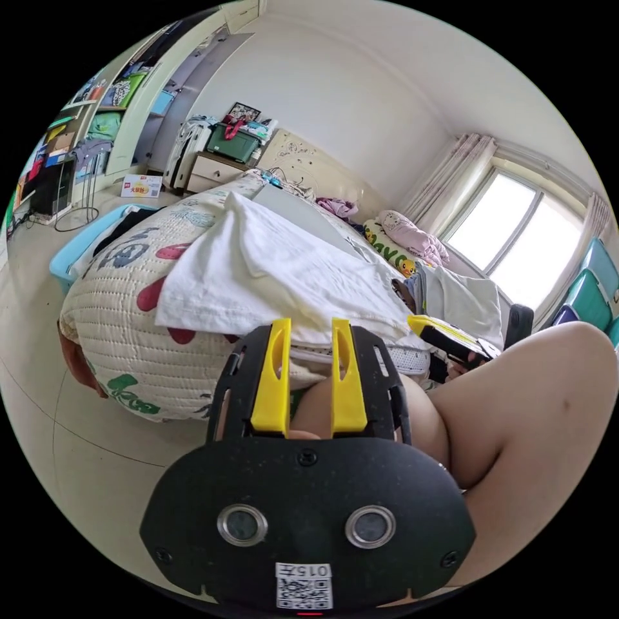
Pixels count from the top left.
- How far does the camera sit from pixel (212,164)?
- 1.17 m
- How far from the camera would you say pixel (206,403) is?
- 0.17 m
- i need the depth for pixel (340,414)
- 0.06 m
